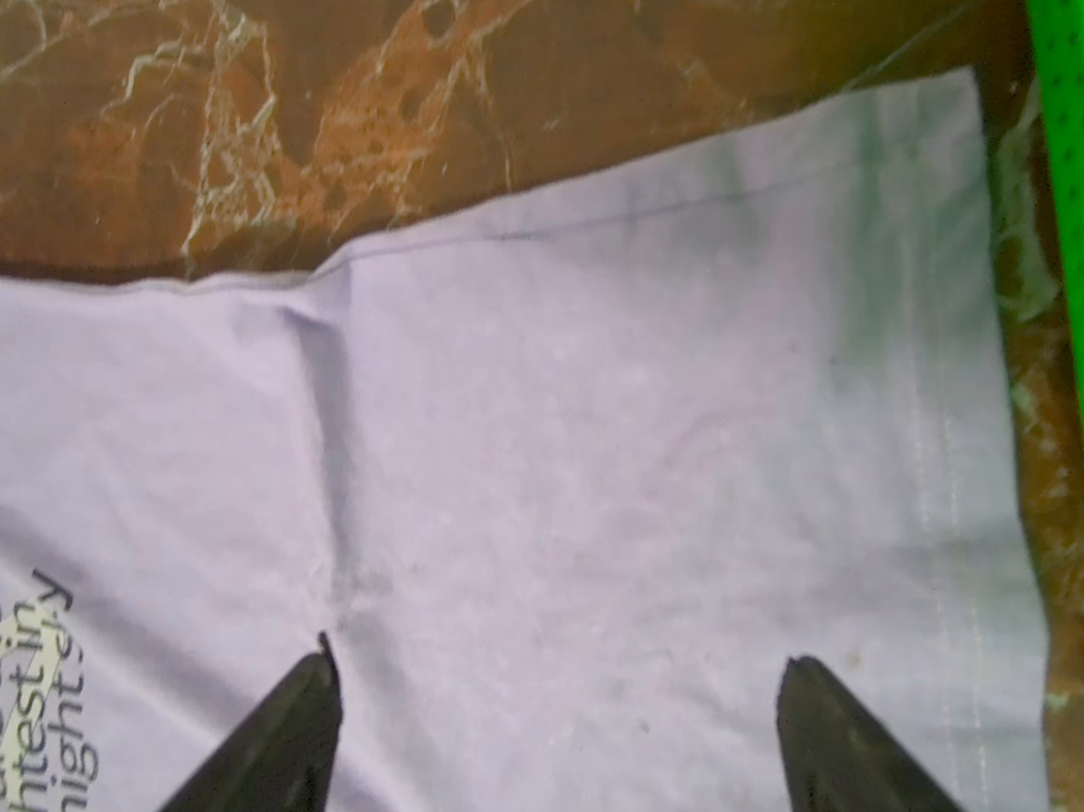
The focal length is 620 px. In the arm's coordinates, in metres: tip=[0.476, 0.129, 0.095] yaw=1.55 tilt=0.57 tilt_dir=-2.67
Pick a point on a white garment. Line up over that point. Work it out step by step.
White garment: at (601, 448)
Going straight down, the gripper lands at: (631, 528)
Error right in the image ≈ -0.008 m
Error up in the image ≈ 0.021 m
Image right, in the arm's axes = (cos(yaw), sin(yaw)) = (cos(1.55), sin(1.55)) = (0.021, 1.000)
Image up, in the arm's axes = (-sin(yaw), cos(yaw)) = (-1.000, 0.021)
Move = error right * image right + error up * image up = -0.008 * (0.021, 1.000) + 0.021 * (-1.000, 0.021) = (-0.021, -0.008) m
Target = tip + move = (0.476, 0.129) + (-0.021, -0.008) = (0.455, 0.121) m
Length of the move = sqrt((-0.021)^2 + (-0.008)^2) = 0.022 m
Lined up before the move (within 0.02 m)? 0.022 >= 0.02, so no
